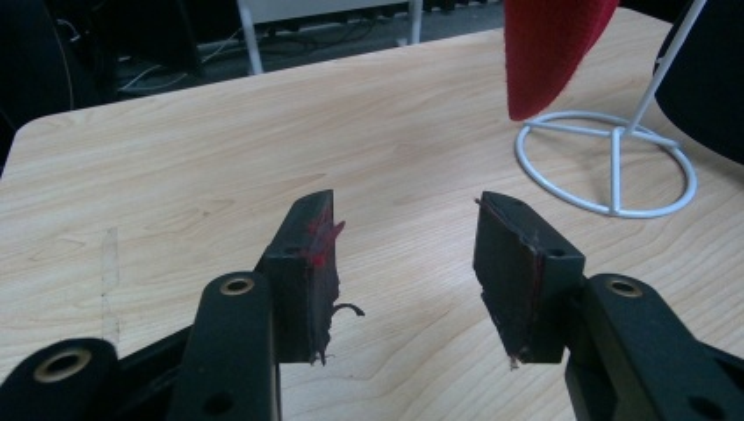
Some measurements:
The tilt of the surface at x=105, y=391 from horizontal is 81 degrees.
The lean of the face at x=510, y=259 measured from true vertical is 3 degrees.
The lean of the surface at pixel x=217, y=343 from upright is 70 degrees.
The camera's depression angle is 45 degrees.
